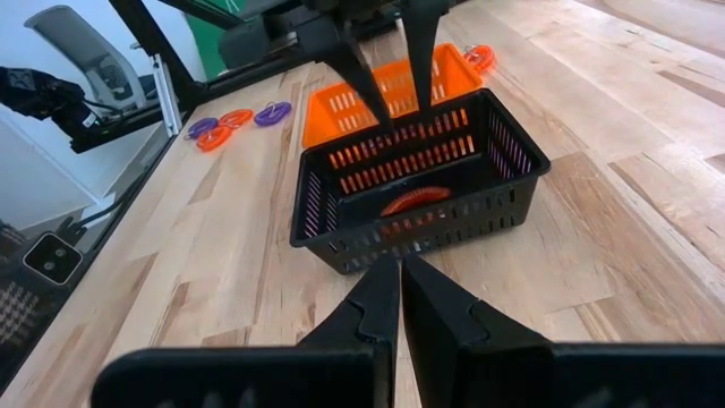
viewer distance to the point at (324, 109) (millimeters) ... 384
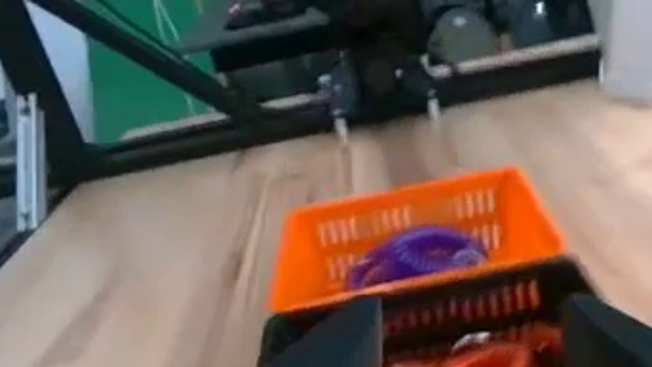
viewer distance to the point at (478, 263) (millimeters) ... 349
